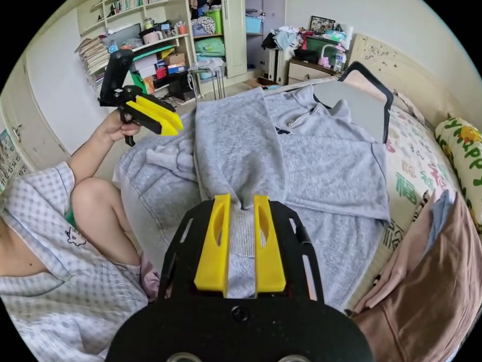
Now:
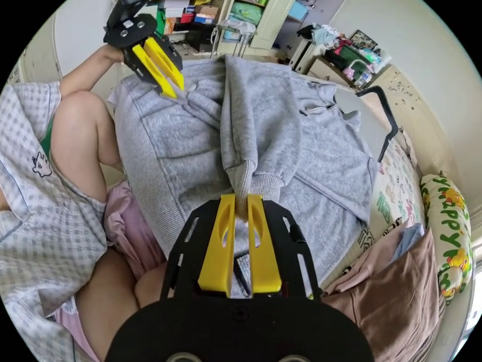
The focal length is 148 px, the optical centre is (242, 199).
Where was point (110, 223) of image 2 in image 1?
[147, 283]
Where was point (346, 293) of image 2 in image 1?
[376, 308]
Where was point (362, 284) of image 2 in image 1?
[395, 292]
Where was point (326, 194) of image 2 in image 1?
[329, 210]
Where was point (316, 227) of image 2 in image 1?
[324, 251]
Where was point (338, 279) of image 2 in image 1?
[366, 294]
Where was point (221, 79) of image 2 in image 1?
[192, 135]
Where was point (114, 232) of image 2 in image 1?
[151, 290]
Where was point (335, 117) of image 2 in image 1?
[321, 118]
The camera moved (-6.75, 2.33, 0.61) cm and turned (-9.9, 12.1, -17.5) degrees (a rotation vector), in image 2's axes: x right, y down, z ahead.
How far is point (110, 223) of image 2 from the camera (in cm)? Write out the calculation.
Match in image 1: (147, 283)
Lens distortion: too large to triangulate
Estimated depth: about 33.5 cm
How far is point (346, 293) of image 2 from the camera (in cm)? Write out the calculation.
Match in image 1: (376, 308)
Lens distortion: too large to triangulate
Estimated depth: about 19.6 cm
